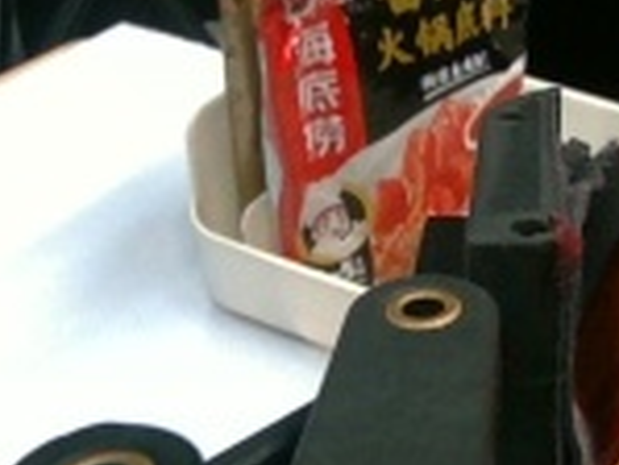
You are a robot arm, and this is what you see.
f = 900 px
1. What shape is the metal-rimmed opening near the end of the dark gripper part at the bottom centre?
Round, like a ring
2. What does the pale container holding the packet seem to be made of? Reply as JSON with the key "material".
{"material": "plastic"}
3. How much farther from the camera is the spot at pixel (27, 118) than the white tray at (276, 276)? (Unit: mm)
177 mm
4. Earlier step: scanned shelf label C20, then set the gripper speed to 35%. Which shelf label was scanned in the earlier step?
The shelf label scanned was C20.
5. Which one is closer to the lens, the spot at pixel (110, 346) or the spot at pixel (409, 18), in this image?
The spot at pixel (409, 18)
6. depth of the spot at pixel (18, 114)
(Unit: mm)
581 mm
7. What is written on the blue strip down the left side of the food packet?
The strip is red, not blue, and the large characters on it include 海底捞.
